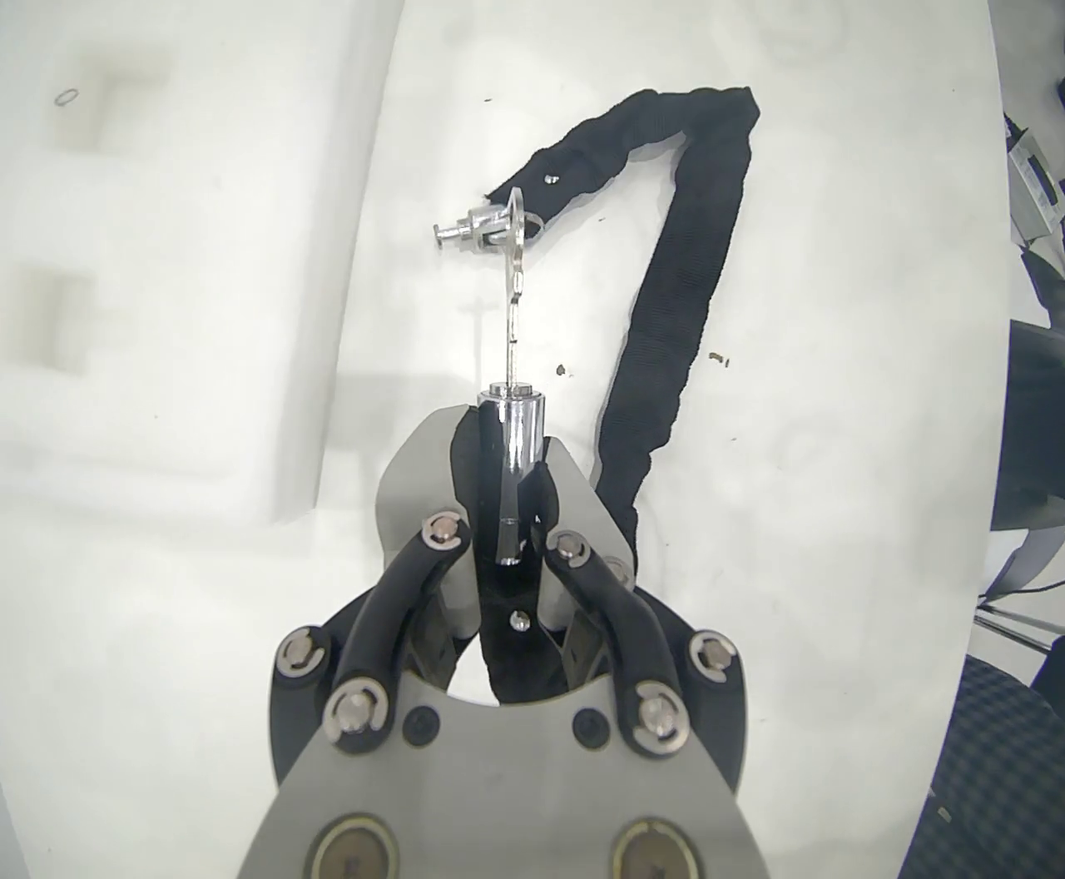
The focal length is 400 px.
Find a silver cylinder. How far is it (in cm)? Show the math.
Pixel: (516, 407)
Edges: (511, 385), (511, 564)
Size in the image = 564 − 385 = 179 px
Actual size ≈ 4.9 cm
Distance = focal length × actual size ÷ size in the image = 400 × 4.9 ÷ 179 = 10.9 cm
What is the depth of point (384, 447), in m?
0.19
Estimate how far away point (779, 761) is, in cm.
22.3
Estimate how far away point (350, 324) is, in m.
0.18
